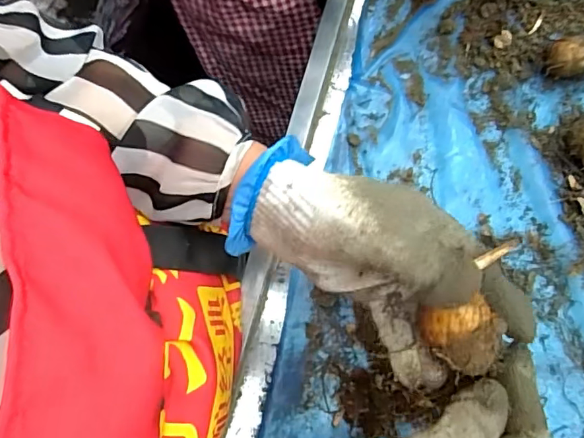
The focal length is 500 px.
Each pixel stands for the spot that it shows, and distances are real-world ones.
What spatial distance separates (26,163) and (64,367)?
0.080 m

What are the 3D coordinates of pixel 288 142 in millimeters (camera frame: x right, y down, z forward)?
(-2, -46, 298)

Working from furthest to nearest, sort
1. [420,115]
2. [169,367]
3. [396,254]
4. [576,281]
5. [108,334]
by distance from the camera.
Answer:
[420,115] > [576,281] > [169,367] > [396,254] > [108,334]

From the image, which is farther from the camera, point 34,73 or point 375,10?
point 375,10

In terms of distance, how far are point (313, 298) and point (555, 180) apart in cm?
24.2

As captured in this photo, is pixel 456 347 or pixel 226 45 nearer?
pixel 456 347

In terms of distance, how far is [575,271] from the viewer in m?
0.412

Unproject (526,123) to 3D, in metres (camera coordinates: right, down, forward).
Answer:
(0.219, -0.090, 0.454)

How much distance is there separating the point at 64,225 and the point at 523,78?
43.7cm

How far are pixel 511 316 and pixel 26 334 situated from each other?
22.6 cm

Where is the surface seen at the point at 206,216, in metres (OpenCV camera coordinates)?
(-0.053, -0.001, 0.313)

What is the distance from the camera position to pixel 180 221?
0.323m

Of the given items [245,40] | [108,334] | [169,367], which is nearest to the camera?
[108,334]

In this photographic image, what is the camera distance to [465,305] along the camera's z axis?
25.5 cm

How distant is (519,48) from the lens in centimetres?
47.2

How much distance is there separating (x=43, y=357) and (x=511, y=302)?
0.728ft

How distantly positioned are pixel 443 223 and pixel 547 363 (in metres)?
0.209

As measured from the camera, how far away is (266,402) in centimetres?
41.1

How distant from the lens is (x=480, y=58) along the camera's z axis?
478mm

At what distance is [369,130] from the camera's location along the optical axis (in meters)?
0.467

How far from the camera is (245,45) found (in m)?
0.597

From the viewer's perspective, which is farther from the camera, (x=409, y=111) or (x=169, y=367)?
(x=409, y=111)

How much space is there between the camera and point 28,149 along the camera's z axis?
201mm
